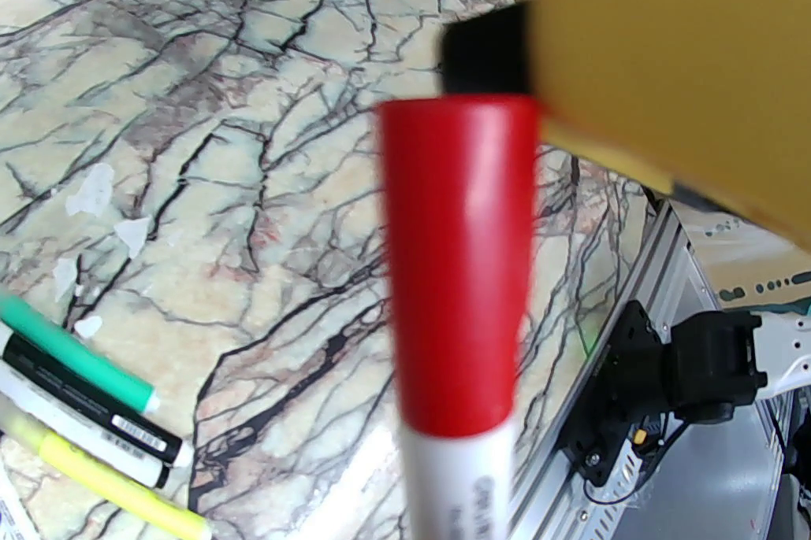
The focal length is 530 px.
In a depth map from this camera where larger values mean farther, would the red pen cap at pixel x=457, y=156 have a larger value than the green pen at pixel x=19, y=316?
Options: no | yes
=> no
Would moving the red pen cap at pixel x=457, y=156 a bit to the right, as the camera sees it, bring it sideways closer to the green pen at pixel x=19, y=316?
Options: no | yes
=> no
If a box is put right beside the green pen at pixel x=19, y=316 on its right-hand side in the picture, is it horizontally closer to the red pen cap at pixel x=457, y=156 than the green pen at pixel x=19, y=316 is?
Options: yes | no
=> yes
